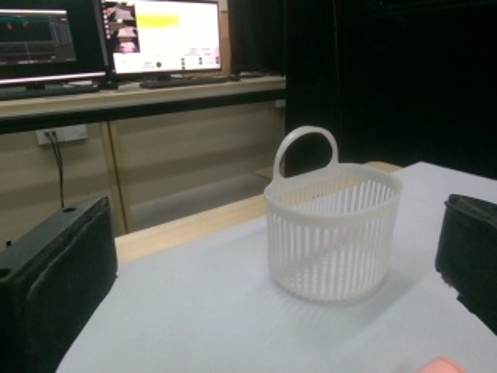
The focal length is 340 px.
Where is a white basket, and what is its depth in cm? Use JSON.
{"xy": [333, 232], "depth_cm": 26.5}
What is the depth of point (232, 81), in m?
1.732
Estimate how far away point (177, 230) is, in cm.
47.4
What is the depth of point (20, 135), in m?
1.182
